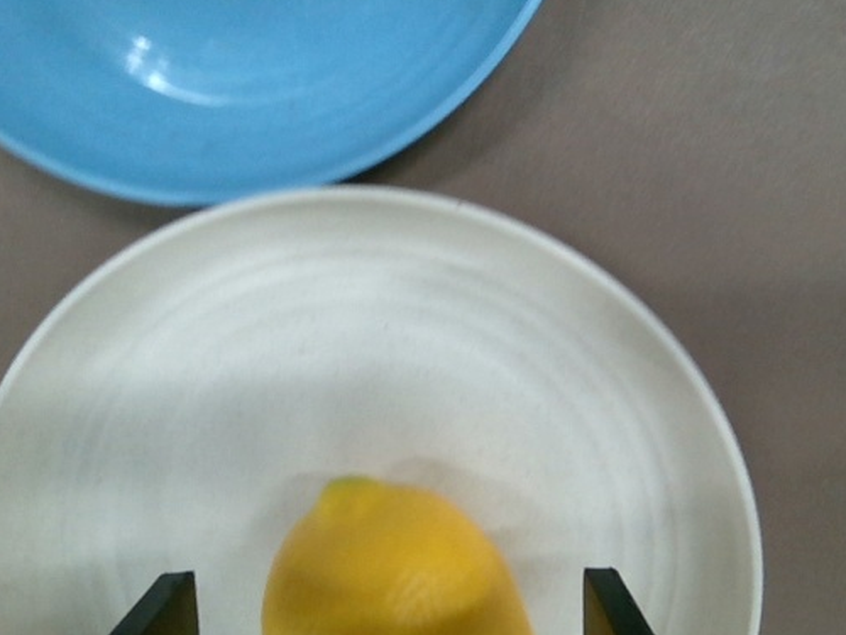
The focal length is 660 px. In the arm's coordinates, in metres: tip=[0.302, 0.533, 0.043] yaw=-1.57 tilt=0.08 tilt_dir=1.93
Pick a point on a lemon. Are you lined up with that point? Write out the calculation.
Lemon: at (398, 613)
Where the gripper would land: (390, 581)
Gap right in the image: about 0.004 m
Gap up in the image: about -0.001 m
Image right, in the arm's axes = (cos(yaw), sin(yaw)) = (cos(-1.57), sin(-1.57)) = (0.001, -1.000)
Image up, in the arm's axes = (-sin(yaw), cos(yaw)) = (1.000, 0.001)
Move = gap right * image right + gap up * image up = 0.004 * (0.001, -1.000) + (-0.001) * (1.000, 0.001) = (-0.001, -0.004) m
Target = tip + move = (0.302, 0.533) + (-0.001, -0.004) = (0.301, 0.529) m
Length of the move = sqrt((-0.001)^2 + (-0.004)^2) = 0.004 m
Lined up (within 0.02 m)? 0.004 < 0.02, so yes
